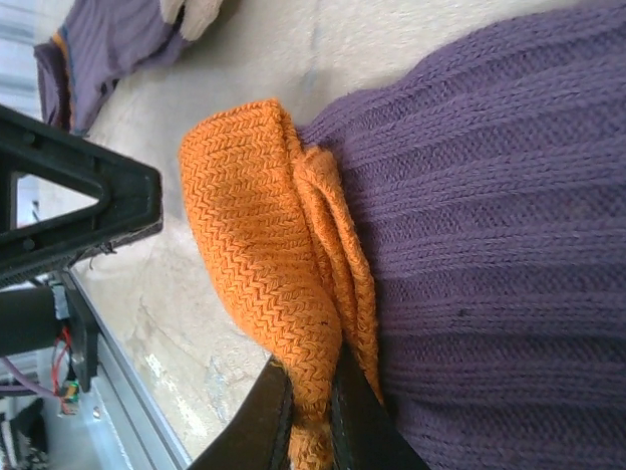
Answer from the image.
Question: Find the depth of the orange cuff @ (261, 253). Answer in a sentence.
Answer: It's about 8.5 cm away.

Question: Camera distance of the spot at pixel (12, 90)? Answer in a sentence.
Answer: Its depth is about 55.4 cm.

Question: i need the depth for the spot at pixel (389, 93)
Tell me briefly.
Answer: Close to 8.4 cm.

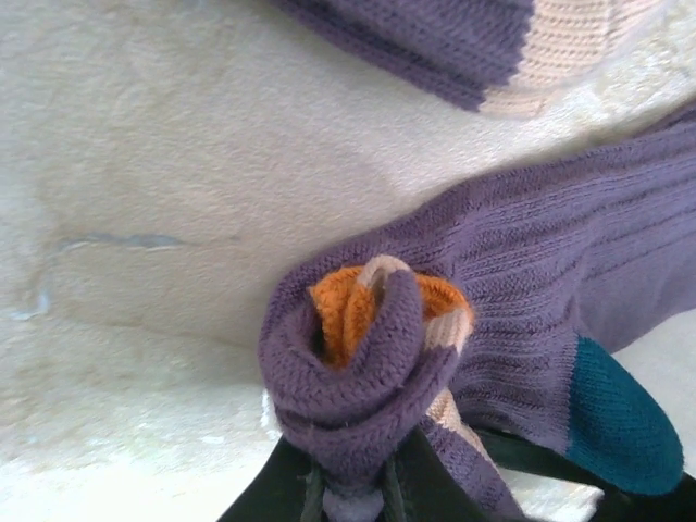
Question: Find the depth of the spot at pixel (404, 86). Answer in a sentence.
Answer: It's about 8.2 cm away.

Question: Camera distance of the roll @ (364, 347)? Answer in a sentence.
Answer: Its depth is about 7.4 cm.

Question: i need the depth for the spot at pixel (139, 410)
Tell me briefly.
Answer: Close to 8.9 cm.

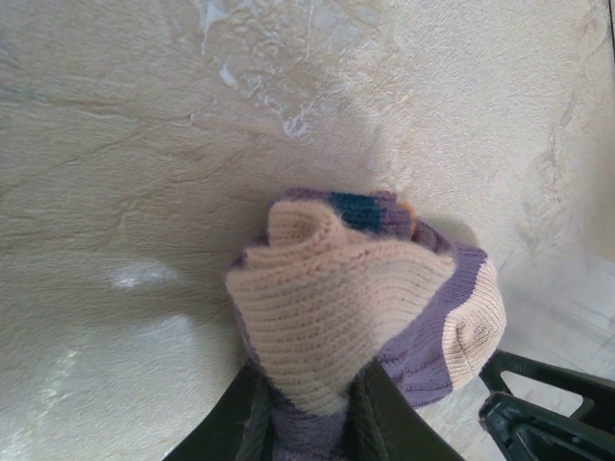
Question: Find the depth of the sock @ (346, 298). Answer in a sentence.
Answer: It's about 6.9 cm away.

Question: Camera distance of the spot at pixel (236, 100)? Answer in a sentence.
Answer: Its depth is about 8.3 cm.

Question: i need the depth for the spot at pixel (80, 430)
Tell me briefly.
Answer: Close to 9.4 cm.

